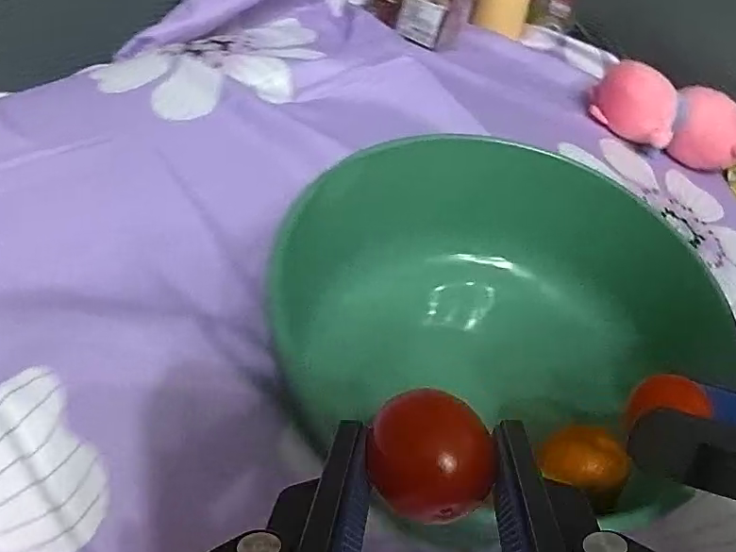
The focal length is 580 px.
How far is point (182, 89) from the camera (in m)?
0.413
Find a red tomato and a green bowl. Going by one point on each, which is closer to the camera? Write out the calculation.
Red tomato: pixel (430, 456), depth ≈ 10.8 cm
Green bowl: pixel (440, 199), depth ≈ 30.3 cm
Compare the depths: 10.8 < 30.3
Answer: red tomato
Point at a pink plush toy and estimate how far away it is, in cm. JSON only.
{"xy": [666, 114], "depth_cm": 54.2}
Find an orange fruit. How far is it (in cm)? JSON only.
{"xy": [583, 459], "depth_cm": 22.1}
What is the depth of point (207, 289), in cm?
28.7
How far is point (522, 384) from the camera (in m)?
0.290
